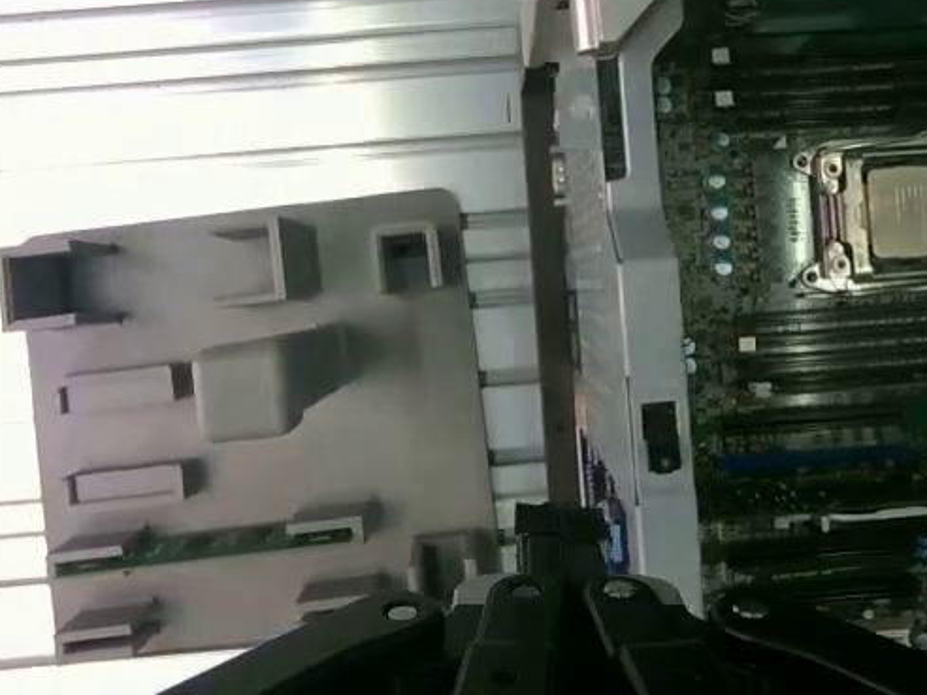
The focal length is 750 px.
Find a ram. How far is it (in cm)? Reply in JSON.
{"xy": [215, 547], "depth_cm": 35.4}
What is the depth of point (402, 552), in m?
0.36
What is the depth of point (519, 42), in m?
0.38
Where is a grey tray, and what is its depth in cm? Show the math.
Location: (385, 394)
Opposite edges: (37, 453), (480, 399)
Size in the image = sqrt((480 - 37)^2 + (453 - 399)^2) = 446 px
Actual size: about 21.6 cm
Depth = focal length * actual size / size in the image = 750 * 21.6 / 446 = 36.3 cm
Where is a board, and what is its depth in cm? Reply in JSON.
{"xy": [892, 338], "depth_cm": 35.9}
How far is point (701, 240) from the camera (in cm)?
36.0
